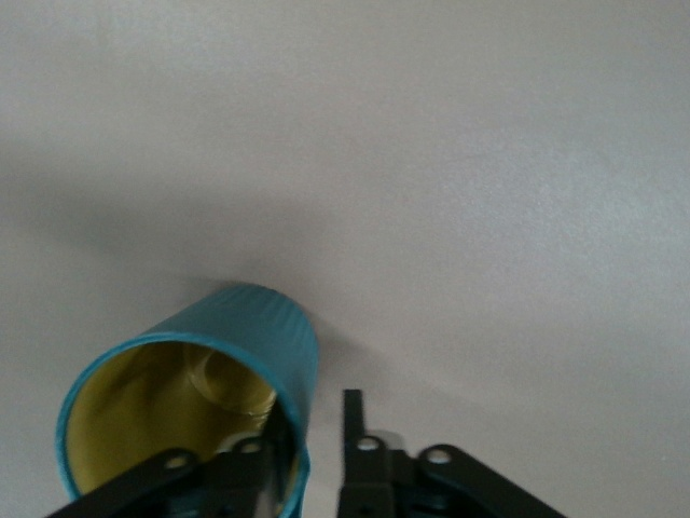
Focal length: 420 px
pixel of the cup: 253,329
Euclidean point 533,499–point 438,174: 0.153 meters
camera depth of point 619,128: 0.204 meters
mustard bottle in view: N
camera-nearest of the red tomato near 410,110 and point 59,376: Not in the image
